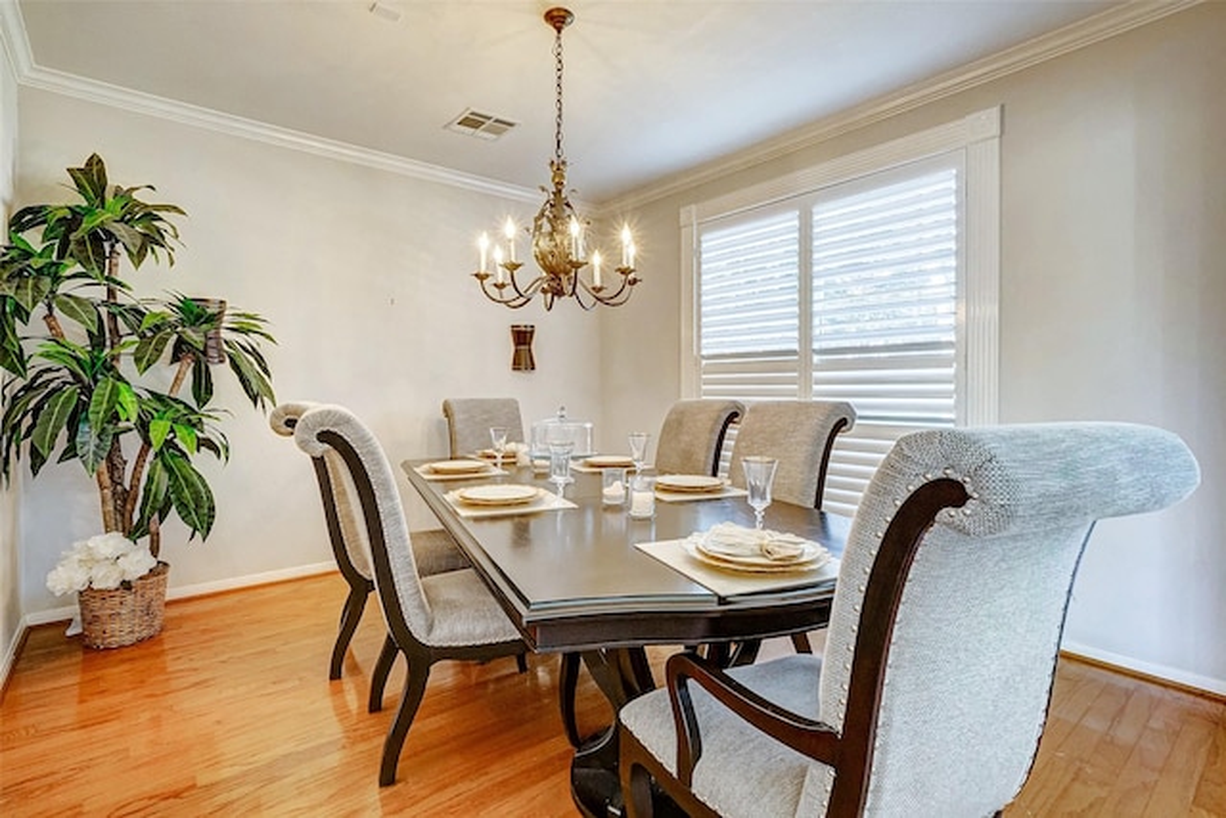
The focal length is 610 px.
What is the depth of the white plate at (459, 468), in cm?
254.7
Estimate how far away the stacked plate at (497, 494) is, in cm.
185.3
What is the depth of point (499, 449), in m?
2.633
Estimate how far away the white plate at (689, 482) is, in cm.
211.1
